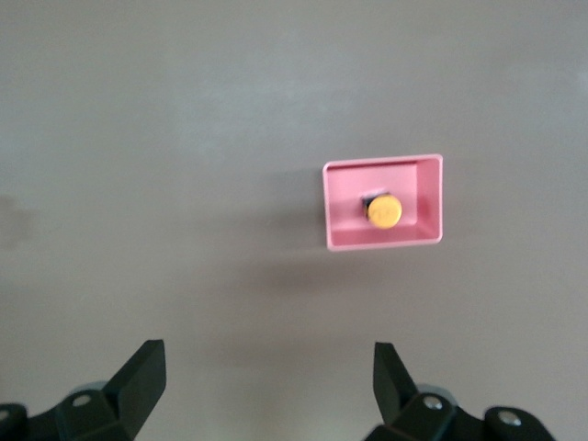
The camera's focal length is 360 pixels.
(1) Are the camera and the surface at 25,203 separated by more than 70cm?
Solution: No.
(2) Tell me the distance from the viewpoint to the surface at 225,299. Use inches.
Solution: 20.9in.
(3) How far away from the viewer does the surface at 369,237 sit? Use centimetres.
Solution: 47.7cm.
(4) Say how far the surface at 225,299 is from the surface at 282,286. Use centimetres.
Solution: 8.8cm.
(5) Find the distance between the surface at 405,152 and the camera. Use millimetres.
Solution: 491mm.
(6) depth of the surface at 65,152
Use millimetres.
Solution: 488mm.
